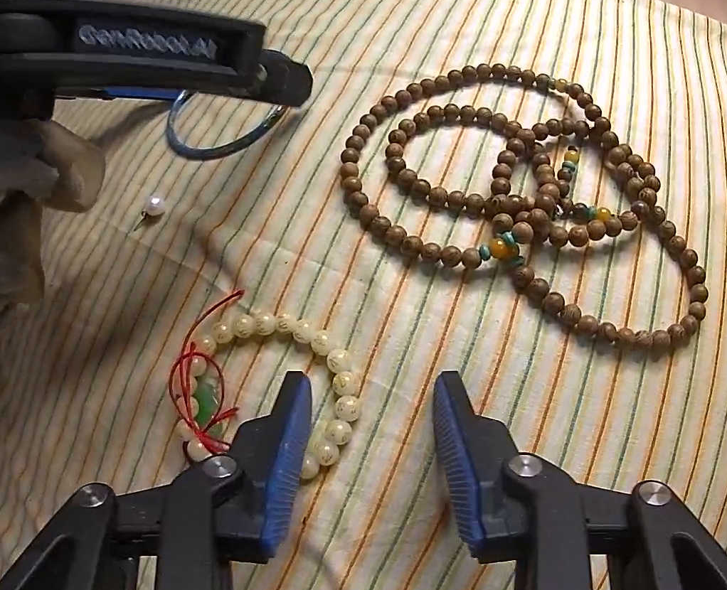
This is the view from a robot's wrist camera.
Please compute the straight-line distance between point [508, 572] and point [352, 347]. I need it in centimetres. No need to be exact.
9 cm
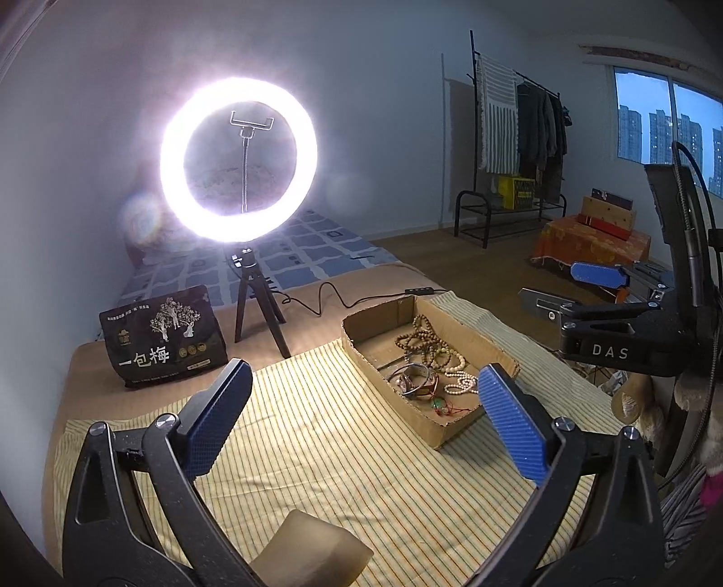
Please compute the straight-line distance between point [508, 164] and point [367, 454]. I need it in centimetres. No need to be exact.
226 cm
